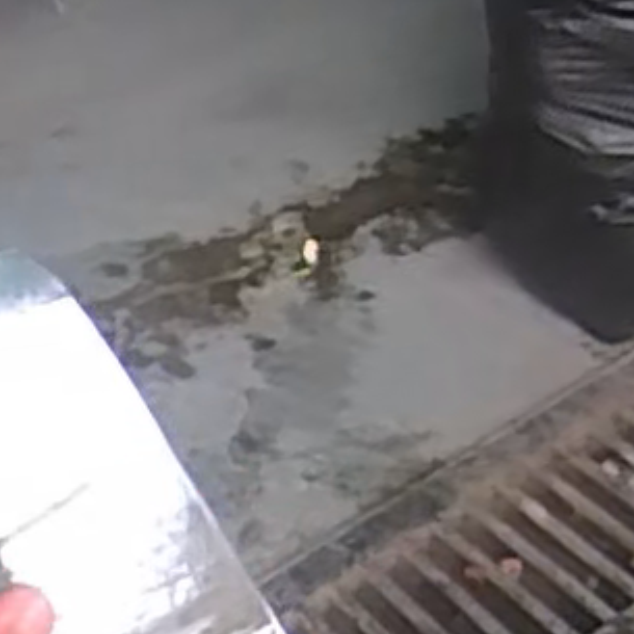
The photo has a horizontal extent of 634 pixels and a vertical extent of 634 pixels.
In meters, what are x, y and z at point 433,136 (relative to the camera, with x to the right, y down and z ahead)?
(0.179, -0.280, 2.234)

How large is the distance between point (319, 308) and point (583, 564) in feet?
1.683

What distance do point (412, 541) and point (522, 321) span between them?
0.419 m

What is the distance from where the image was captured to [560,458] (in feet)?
5.603

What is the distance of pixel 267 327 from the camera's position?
73.87 inches

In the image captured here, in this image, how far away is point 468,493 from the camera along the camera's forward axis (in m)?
1.648

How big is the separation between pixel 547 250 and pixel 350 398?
393 millimetres

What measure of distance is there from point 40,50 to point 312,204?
1.878ft

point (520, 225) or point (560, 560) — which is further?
point (520, 225)

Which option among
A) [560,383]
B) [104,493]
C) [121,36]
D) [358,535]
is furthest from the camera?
[121,36]

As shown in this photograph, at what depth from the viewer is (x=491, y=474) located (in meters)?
1.675

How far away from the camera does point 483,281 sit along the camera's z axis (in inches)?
77.54

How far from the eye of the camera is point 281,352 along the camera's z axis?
1.838 metres

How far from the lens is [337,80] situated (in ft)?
7.611

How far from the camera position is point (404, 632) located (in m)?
1.504

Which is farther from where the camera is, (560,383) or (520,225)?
(520,225)

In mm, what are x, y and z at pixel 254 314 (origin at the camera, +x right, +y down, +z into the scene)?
(-84, -3, 1896)

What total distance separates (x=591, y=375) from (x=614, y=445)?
0.351ft

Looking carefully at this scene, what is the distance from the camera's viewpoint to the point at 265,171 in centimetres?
215.2

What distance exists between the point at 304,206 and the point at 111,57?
48.5 cm

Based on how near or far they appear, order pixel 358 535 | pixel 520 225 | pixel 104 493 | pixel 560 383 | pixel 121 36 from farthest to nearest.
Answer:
pixel 121 36, pixel 520 225, pixel 560 383, pixel 358 535, pixel 104 493

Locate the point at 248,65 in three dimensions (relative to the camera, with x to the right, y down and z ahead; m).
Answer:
(-0.114, -0.413, 2.350)

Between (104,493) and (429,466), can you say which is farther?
(429,466)
